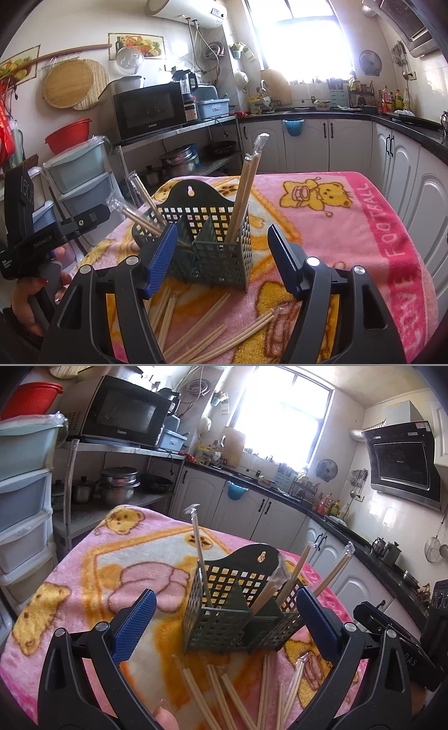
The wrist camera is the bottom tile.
How far is it from the pink teddy-bear blanket near (93,568) over to point (141,462)? [metres] No need to be exact.
=> Roughly 1.4 m.
In this picture, how far from the camera is the pink teddy-bear blanket near (93,568)? [metres] No need to be exact.
=> Roughly 0.3 m.
So how far away from us is point (308,534) in this picture? [metres] No need to be exact.
=> Roughly 1.4 m.
What distance separates point (250,509) from the camera? [metres] No need to be exact.
=> Roughly 1.5 m.
Order point (211,546) and point (331,438) by distance to the camera: which is closest?
=> Point (211,546).
